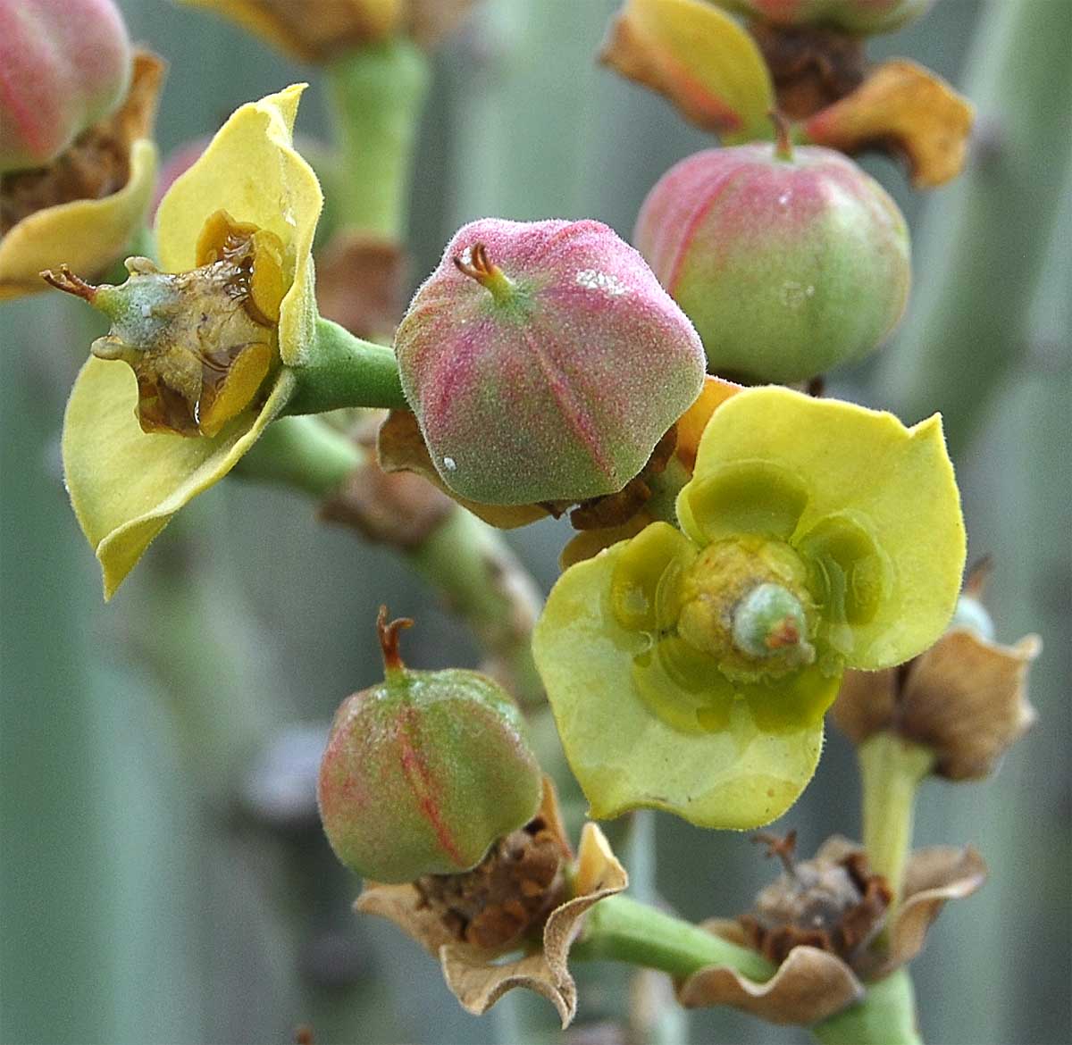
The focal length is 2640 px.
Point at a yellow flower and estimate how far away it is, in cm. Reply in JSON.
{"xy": [109, 389], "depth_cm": 6.2}
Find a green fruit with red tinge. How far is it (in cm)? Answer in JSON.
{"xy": [777, 257], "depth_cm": 6.3}
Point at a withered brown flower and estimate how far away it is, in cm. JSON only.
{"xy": [824, 966], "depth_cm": 6.4}
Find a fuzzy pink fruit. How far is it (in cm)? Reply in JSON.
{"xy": [545, 361], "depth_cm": 5.5}
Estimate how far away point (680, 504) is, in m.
0.06
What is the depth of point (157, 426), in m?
0.06
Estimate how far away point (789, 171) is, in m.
0.06
